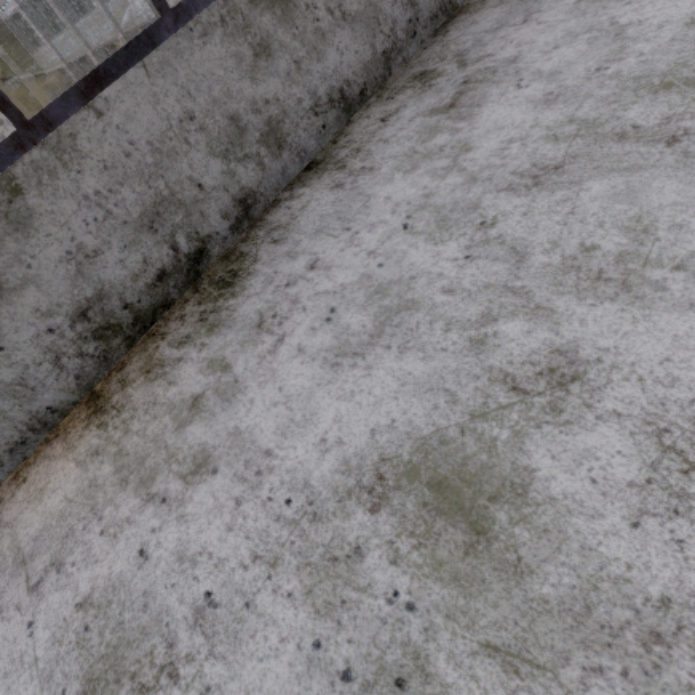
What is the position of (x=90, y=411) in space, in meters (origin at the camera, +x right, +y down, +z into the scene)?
(-1.01, 0.25, 1.94)

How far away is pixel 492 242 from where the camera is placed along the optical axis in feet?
5.14

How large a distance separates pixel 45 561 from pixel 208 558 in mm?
630

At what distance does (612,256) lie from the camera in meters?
1.34

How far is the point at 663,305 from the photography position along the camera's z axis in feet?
3.92

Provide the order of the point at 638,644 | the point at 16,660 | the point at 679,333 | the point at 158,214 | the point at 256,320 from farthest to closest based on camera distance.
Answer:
the point at 158,214 > the point at 256,320 > the point at 16,660 > the point at 679,333 > the point at 638,644

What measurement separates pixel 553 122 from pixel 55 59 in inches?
1479

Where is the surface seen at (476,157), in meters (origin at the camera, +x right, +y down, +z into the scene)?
(0.47, -0.71, 1.90)

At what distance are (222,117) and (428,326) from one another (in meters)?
1.39

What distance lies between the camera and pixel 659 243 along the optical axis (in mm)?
1308

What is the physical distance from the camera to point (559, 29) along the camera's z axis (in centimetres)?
225

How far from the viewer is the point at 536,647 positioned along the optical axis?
2.94 feet

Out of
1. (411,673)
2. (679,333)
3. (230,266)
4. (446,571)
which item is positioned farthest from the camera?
(230,266)

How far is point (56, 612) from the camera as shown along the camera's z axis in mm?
1370

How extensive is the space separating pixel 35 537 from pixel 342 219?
61.2 inches

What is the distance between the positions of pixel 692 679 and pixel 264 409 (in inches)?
42.5

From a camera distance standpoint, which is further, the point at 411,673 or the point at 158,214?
the point at 158,214

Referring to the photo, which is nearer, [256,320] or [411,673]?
[411,673]

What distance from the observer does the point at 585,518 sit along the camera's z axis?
0.99m

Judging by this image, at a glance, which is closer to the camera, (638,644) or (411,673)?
(638,644)

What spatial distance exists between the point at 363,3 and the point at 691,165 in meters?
1.85

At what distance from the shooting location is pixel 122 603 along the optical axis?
1299 mm

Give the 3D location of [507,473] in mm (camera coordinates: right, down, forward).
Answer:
(324, 257, 1101)
